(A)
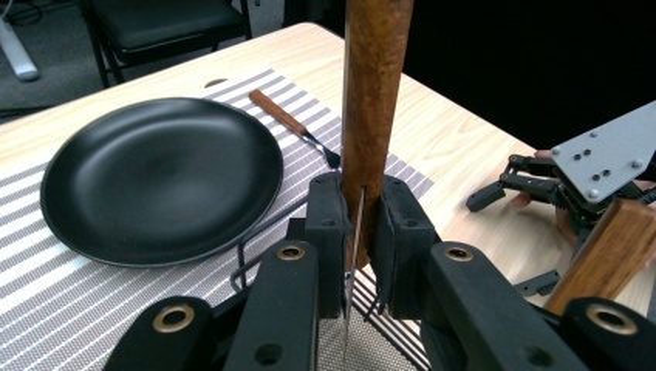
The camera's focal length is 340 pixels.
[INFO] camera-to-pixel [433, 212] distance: 14 inches
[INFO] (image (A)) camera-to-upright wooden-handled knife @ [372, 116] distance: 3 inches
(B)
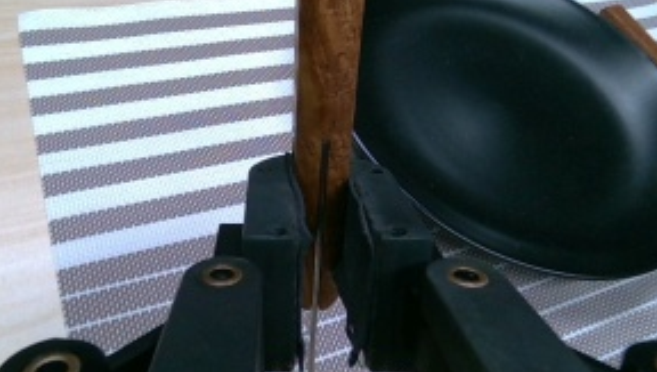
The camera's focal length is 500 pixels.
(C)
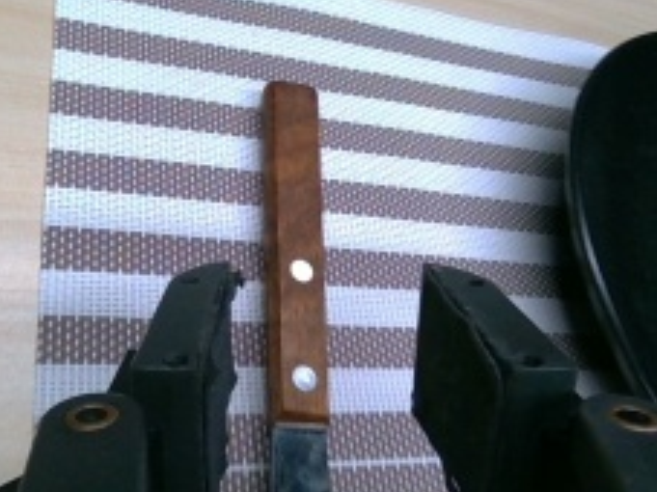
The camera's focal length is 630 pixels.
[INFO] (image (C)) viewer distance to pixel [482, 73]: 9 inches
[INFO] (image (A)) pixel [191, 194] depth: 13 inches
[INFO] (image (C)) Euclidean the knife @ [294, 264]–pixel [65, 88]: 3 inches
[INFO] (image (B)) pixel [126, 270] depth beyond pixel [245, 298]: 5 inches
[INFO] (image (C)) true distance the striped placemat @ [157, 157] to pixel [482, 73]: 5 inches
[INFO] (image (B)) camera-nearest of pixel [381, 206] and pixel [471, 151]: pixel [381, 206]
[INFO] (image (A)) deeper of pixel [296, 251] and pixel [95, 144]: pixel [95, 144]
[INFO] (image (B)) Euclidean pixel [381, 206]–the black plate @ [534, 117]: 9 inches
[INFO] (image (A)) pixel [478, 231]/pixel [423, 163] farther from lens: pixel [423, 163]
